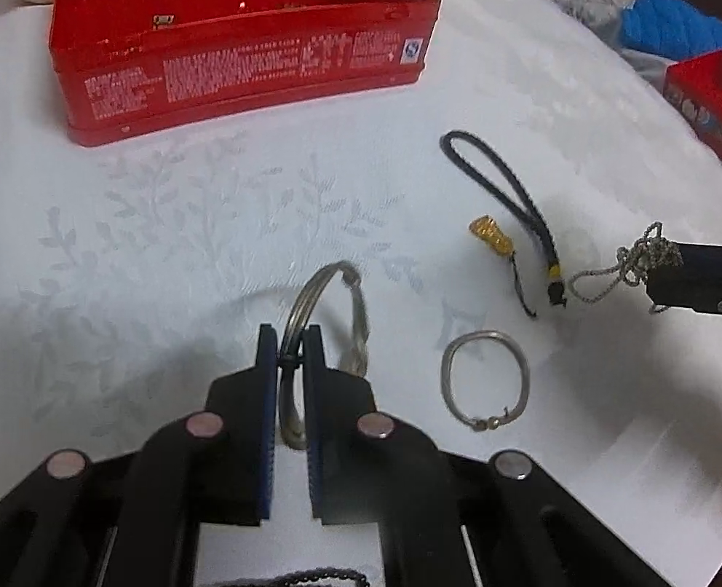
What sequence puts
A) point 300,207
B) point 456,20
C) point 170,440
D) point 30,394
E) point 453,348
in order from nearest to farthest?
point 170,440 < point 30,394 < point 453,348 < point 300,207 < point 456,20

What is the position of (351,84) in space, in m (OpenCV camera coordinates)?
(-0.003, -0.137, 0.273)

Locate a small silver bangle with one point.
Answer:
(483, 379)

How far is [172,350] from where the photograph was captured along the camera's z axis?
0.574 feet

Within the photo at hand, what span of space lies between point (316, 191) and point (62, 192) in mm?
140

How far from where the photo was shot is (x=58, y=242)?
7.23 inches

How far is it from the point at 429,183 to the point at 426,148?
30 millimetres

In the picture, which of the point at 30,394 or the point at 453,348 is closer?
the point at 30,394

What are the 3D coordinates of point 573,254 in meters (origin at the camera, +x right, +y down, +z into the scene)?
(0.129, -0.019, 0.249)

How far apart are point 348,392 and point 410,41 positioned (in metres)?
0.26

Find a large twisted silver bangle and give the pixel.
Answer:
(344, 314)

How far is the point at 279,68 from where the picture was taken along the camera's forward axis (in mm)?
236

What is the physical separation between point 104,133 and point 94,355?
0.13 m

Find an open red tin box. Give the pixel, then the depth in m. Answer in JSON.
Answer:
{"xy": [236, 23], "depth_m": 0.196}

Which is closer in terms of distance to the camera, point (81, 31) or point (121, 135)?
point (121, 135)

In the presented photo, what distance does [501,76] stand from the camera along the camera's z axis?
0.34m

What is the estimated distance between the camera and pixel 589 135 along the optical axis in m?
0.32

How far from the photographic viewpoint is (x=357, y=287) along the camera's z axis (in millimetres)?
202

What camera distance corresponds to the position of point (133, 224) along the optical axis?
0.20 m

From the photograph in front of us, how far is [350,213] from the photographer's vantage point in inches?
9.02
